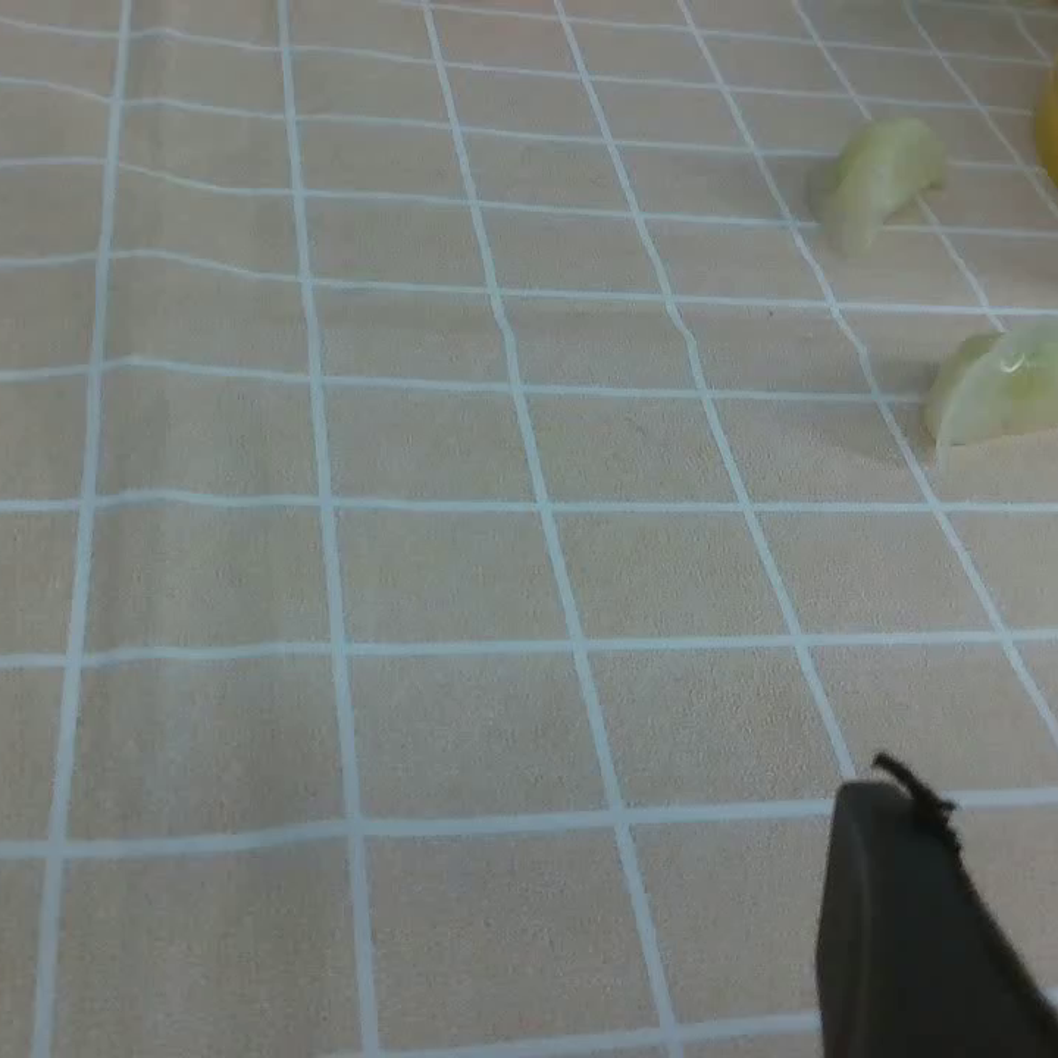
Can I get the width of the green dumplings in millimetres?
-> 28 mm
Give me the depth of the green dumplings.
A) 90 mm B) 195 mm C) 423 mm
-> C
